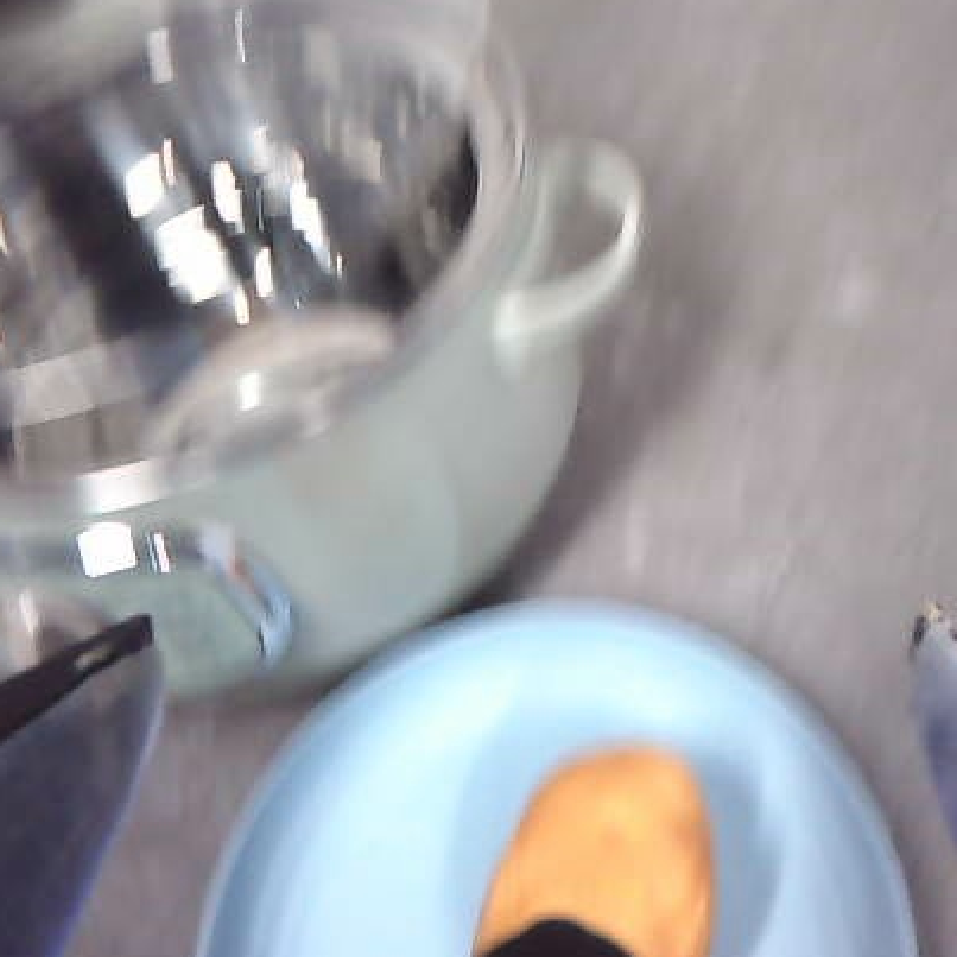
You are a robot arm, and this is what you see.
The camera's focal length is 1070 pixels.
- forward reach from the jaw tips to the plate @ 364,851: 154 millimeters
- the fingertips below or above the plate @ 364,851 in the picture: Above
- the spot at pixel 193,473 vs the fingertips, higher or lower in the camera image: Higher
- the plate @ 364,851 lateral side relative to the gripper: Left
